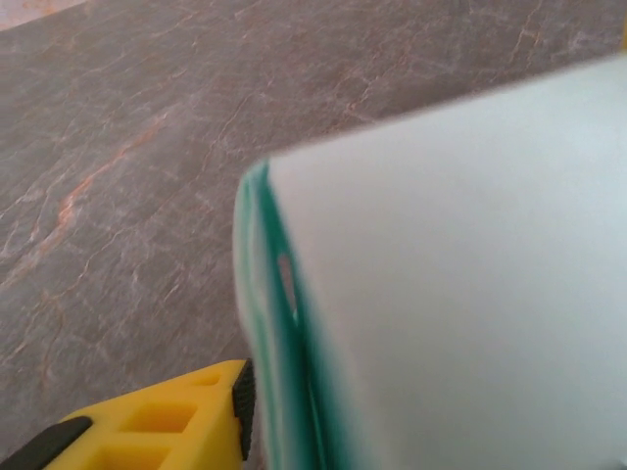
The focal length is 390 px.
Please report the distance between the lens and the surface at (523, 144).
about 7.0 inches
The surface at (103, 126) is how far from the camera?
about 9.2 inches
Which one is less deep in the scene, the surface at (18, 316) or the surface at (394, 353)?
the surface at (394, 353)
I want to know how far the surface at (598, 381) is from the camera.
about 4.0 inches
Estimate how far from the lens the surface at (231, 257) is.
about 6.4 inches
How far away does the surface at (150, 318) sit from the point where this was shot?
about 5.9 inches
